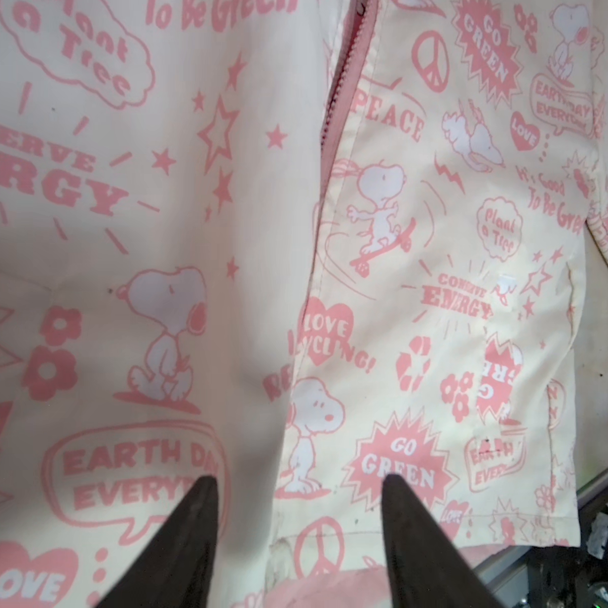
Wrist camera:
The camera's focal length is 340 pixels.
What move in the gripper's own frame would carry the fingertips to the zipper near (x=348, y=79), in inches?
Answer: right by 1.0, then up by 4.1, then forward by 5.4
